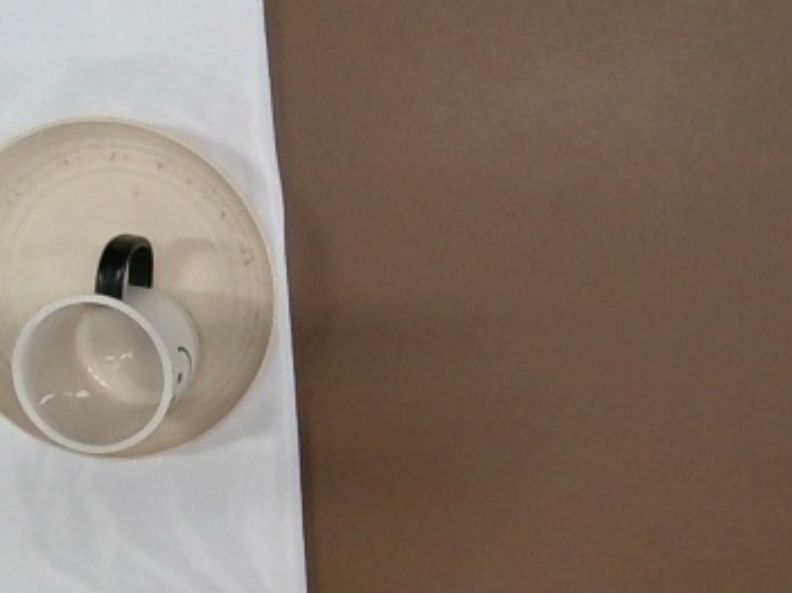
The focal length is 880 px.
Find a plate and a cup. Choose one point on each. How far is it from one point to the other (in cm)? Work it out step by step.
Plate: pixel (66, 188), depth ≈ 57.9 cm
Cup: pixel (107, 359), depth ≈ 60.2 cm
Difference in the image plane ≈ 11.6 cm
Depth difference = 60.2 − 57.9 = 2.3 cm
Total distance = √(difference in the image plane² + depth difference²) = √(11.6² + 2.3²) = 11.8 cm
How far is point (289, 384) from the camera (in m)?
0.608
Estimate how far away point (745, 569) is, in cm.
63.4
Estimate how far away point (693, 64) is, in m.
0.565
